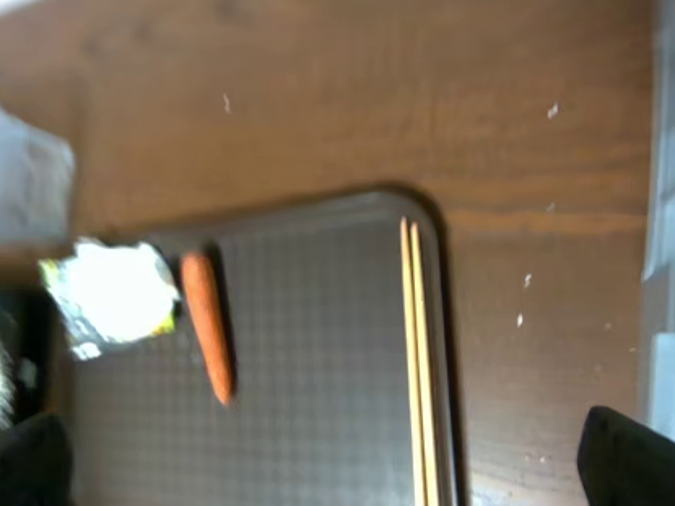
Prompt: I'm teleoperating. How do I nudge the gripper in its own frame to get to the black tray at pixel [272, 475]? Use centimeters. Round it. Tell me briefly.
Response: Shift 3 cm left, 27 cm down and 25 cm forward.

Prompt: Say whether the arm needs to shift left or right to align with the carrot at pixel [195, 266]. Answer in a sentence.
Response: Aligning the TCP with the carrot at pixel [195, 266] requires a shift to the left.

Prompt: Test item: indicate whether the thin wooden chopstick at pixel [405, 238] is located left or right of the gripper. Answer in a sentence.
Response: The thin wooden chopstick at pixel [405, 238] lies to the gripper's right.

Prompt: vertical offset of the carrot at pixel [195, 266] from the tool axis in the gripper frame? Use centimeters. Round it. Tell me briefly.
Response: The gripper should go 13 cm down.

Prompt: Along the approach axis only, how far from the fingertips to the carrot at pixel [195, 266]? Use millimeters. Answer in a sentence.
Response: Along the tool axis, the carrot at pixel [195, 266] sits beyond the tool tip by 349 mm.

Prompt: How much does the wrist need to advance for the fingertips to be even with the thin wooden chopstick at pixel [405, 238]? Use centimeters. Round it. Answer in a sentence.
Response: The forward distance from the fingertips along the tool axis to the thin wooden chopstick at pixel [405, 238] is 30 cm.

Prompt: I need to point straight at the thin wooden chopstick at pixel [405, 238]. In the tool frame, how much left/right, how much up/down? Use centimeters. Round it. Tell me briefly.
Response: Move the gripper 7 cm right and 8 cm down.

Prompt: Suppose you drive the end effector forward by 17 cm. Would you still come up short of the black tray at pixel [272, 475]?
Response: yes

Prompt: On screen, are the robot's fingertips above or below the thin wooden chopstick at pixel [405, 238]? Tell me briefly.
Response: The robot's fingertips appear below the thin wooden chopstick at pixel [405, 238] in the shot.

